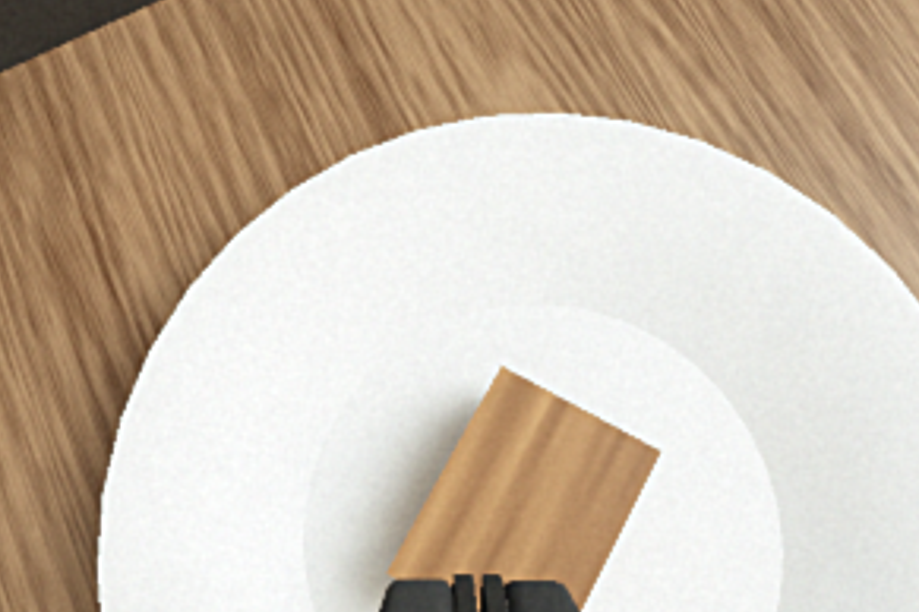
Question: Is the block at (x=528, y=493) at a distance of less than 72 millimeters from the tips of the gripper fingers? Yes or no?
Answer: Yes.

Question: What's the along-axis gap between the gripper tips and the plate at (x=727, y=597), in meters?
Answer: 0.058 meters.

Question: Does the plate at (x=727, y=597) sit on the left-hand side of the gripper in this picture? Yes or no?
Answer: No.

